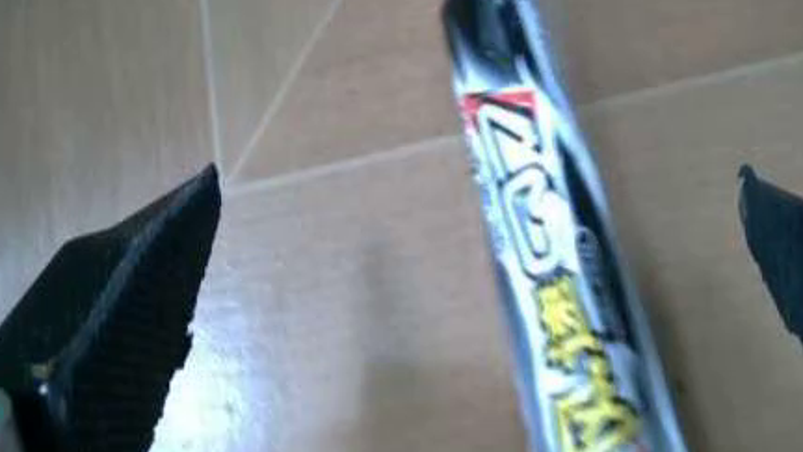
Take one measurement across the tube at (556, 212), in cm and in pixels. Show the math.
Physical size ≈ 3.6 cm
Opposite edges: (488, 234), (607, 197)
Size in the image = sqrt((607 - 488)^2 + (234 - 197)^2) = 125 px
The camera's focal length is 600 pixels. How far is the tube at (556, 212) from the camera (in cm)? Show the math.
Distance = focal length * physical size / size in the image = 600 * 3.6 / 125 = 17.3 cm
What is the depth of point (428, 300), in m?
0.206
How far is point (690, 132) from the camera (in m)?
0.220
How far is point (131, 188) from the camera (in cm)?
20.7
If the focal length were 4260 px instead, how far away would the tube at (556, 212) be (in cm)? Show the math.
Distance = focal length * physical size / size in the image = 4260 * 3.6 / 125 = 122.7 cm
